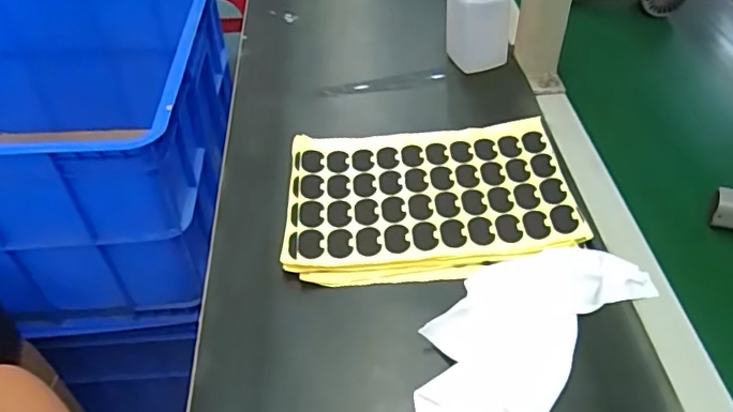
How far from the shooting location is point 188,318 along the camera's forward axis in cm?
92.0

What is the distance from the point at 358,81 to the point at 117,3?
1.990ft

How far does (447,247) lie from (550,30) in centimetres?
27.1

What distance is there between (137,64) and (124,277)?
0.451 m

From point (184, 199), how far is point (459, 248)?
492 mm

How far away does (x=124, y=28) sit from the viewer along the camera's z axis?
1079 millimetres

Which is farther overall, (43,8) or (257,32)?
(43,8)

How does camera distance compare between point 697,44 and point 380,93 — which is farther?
point 697,44

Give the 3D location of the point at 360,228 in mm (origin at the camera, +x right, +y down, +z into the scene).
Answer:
(-3, 18, 475)

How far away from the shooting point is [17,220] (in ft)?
2.493

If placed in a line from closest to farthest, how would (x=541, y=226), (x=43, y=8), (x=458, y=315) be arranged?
(x=458, y=315), (x=541, y=226), (x=43, y=8)

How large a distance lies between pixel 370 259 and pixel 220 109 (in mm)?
695

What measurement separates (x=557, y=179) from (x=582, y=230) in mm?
57

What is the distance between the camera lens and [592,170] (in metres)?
0.518

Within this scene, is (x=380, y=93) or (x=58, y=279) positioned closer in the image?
(x=380, y=93)

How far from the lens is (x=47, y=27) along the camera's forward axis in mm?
1074

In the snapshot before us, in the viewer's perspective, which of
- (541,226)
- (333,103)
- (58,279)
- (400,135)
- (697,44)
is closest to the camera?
(541,226)

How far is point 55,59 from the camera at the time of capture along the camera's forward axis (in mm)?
1109

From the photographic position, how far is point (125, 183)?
734 millimetres

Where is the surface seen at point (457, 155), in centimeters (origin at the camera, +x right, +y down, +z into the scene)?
(8.3, -4.5, 52.9)

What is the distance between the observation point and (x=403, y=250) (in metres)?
0.455

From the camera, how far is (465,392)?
0.369m

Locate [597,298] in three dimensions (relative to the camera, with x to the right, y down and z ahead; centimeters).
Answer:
(16.5, 6.5, 40.7)
